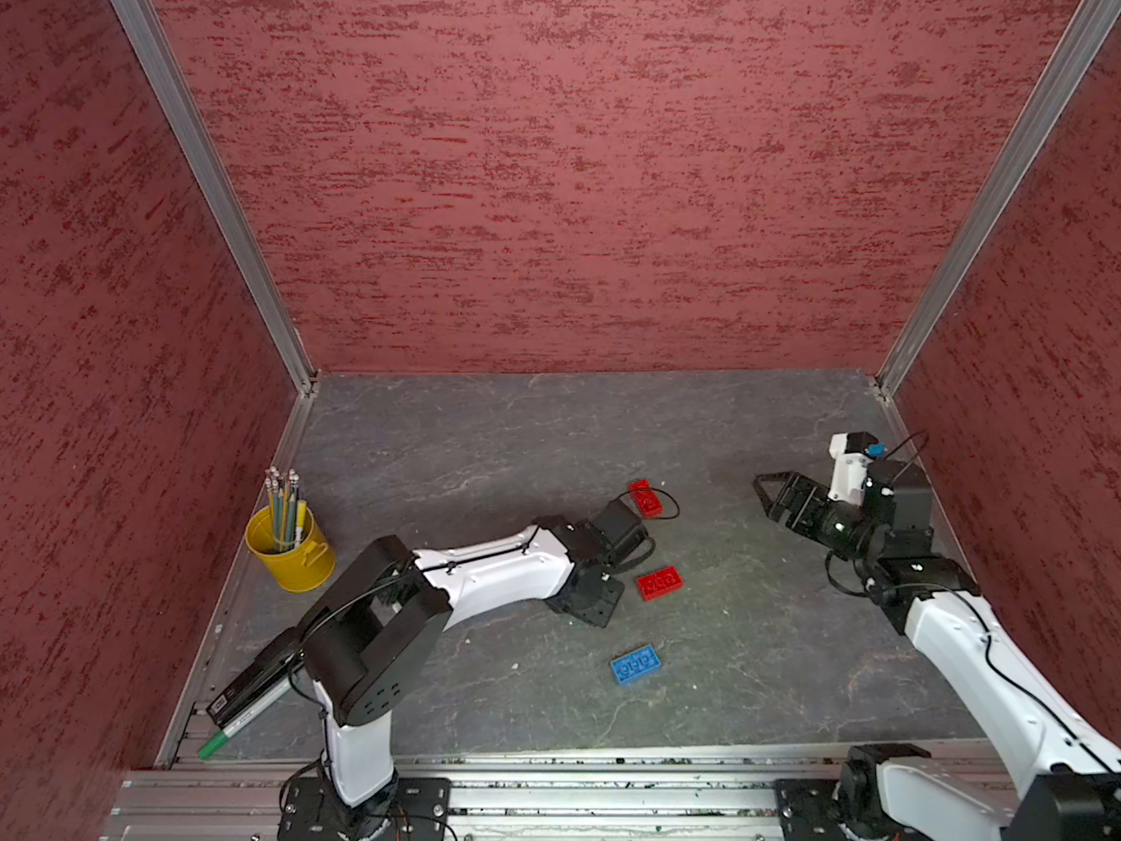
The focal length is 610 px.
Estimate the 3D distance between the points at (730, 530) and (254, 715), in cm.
74.8
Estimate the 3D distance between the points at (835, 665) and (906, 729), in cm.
11.3
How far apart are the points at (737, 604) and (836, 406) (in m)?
0.489
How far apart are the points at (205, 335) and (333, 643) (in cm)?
66.1
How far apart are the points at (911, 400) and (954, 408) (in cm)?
13.4
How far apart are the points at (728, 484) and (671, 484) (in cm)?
10.2
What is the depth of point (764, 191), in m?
0.958
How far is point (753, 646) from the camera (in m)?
0.897
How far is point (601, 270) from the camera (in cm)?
106.1
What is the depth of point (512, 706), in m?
0.837
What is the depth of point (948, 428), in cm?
108.4
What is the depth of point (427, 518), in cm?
103.1
